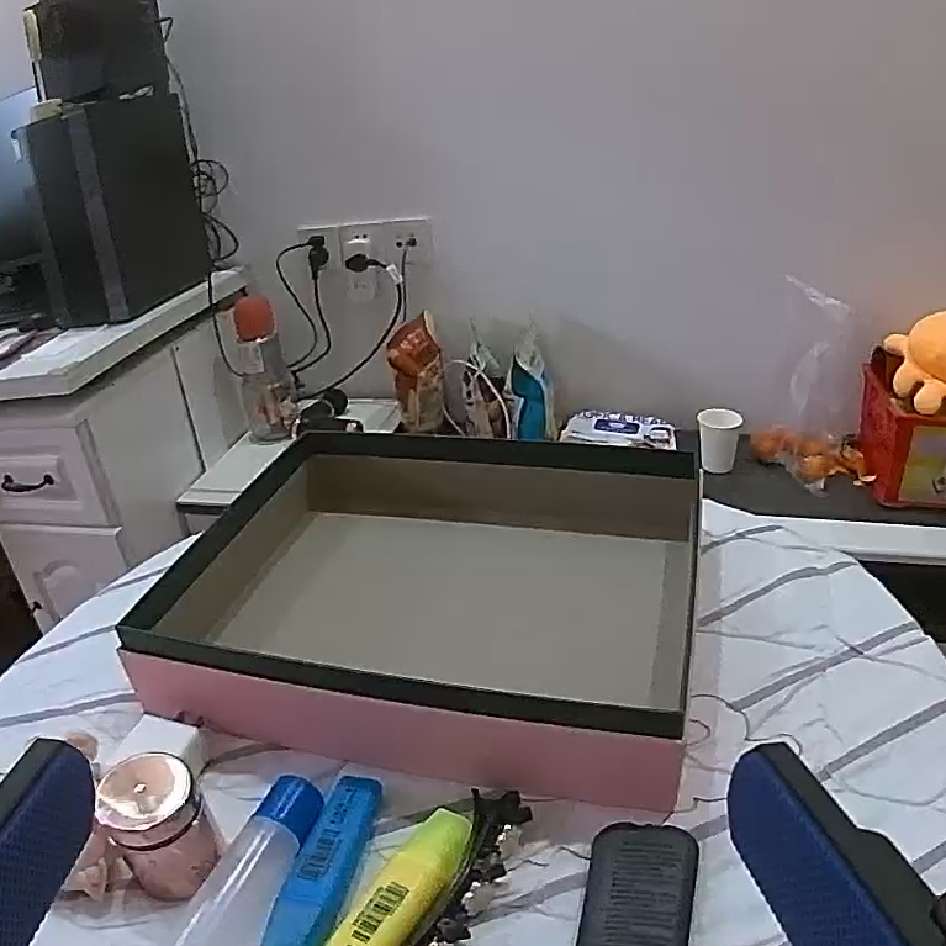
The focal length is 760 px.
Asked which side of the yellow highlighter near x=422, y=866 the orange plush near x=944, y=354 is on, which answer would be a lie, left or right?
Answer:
left
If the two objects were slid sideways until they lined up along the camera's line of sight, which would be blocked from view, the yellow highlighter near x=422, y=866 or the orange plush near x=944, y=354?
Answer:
the orange plush
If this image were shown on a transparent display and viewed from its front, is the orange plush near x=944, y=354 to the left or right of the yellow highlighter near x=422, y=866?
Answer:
right
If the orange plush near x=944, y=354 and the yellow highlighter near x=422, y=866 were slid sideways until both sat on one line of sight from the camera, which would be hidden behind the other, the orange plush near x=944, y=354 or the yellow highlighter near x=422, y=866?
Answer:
the orange plush
